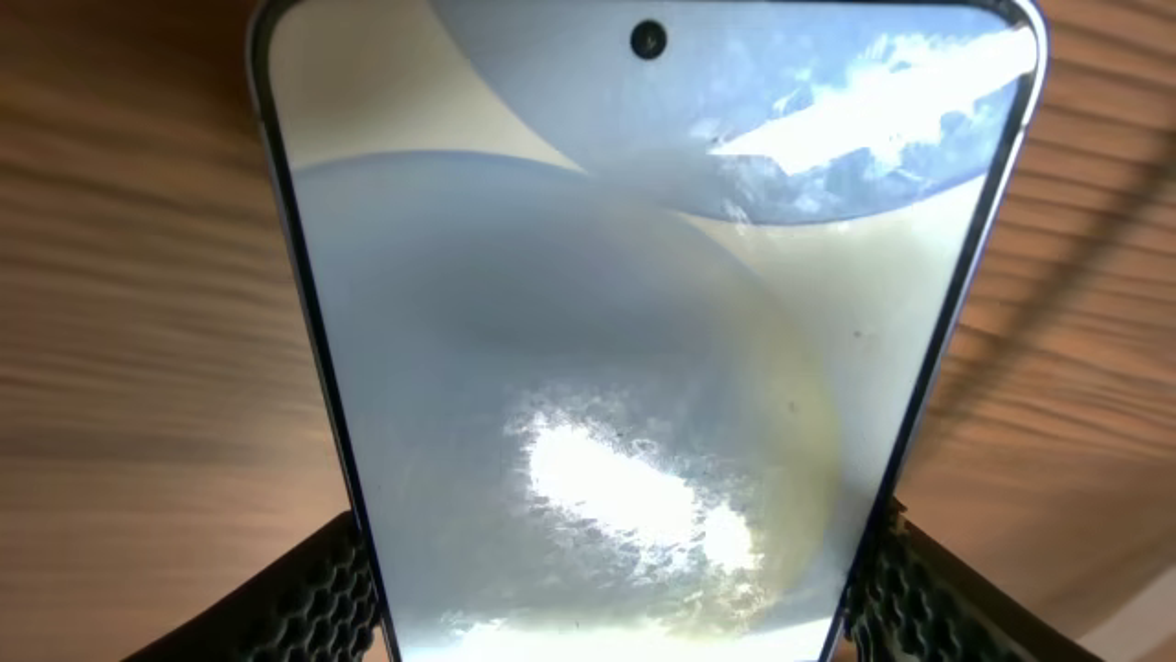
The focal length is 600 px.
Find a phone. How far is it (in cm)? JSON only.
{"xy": [638, 203], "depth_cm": 6.1}
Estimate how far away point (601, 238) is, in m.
0.06
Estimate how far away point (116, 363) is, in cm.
11.7
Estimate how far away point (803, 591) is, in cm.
8.9
